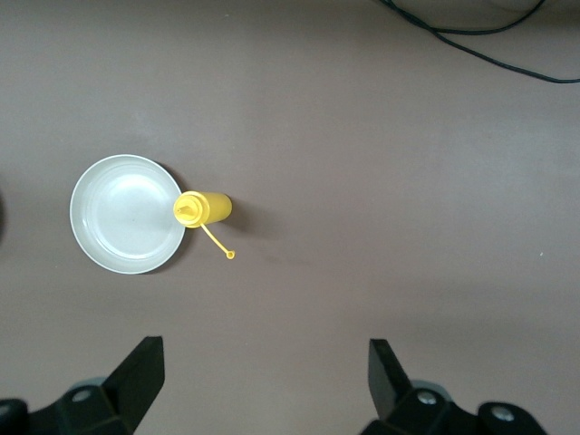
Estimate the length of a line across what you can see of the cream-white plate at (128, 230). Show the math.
Actual span ≈ 19.6 cm
Edges: (127, 155), (127, 273)
Span in the image = 273 - 155 = 118 px
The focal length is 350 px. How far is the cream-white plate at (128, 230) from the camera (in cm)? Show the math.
Depth = focal length × actual span / span in the image = 350 × 19.6 / 118 = 58.1 cm
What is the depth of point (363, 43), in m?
0.556
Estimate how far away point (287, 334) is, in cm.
60.2
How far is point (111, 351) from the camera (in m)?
0.623
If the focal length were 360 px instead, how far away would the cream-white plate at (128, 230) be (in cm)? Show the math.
Depth = focal length × actual span / span in the image = 360 × 19.6 / 118 = 59.8 cm
